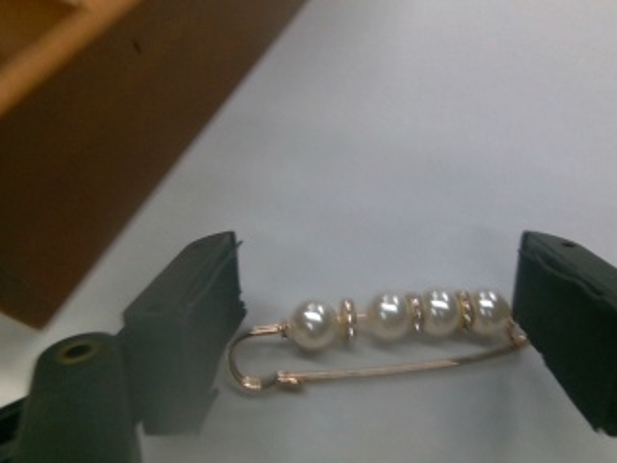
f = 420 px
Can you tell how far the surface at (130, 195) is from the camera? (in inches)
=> 4.7 inches.
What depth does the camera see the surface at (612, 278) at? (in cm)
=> 6.7 centimeters.
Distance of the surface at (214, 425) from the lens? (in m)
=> 0.097 meters.
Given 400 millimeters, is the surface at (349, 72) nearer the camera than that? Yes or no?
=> Yes.
